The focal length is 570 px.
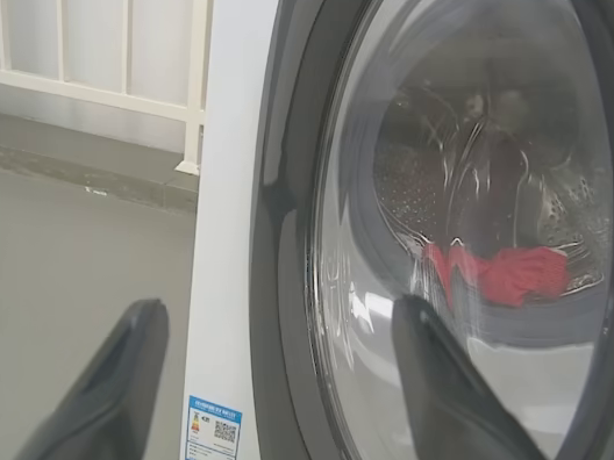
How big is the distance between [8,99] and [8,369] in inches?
40.76

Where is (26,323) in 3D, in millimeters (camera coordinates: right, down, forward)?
(-502, 170, 978)

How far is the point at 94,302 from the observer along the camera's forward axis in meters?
1.075

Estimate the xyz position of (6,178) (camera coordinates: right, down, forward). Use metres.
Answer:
(-0.848, -0.144, 1.562)

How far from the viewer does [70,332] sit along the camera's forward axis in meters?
0.971

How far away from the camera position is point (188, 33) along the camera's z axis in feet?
4.605

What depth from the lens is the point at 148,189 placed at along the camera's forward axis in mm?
1451

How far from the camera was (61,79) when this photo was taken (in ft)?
4.820

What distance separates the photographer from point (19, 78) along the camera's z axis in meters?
1.487

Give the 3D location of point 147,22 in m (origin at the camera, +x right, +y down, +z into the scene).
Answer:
(-0.395, -0.511, 1.409)

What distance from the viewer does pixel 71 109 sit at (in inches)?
62.47

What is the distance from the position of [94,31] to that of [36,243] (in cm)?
57.1

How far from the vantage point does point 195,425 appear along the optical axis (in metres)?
0.668

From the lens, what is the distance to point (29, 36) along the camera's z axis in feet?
4.842

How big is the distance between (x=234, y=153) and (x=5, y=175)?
1317 mm
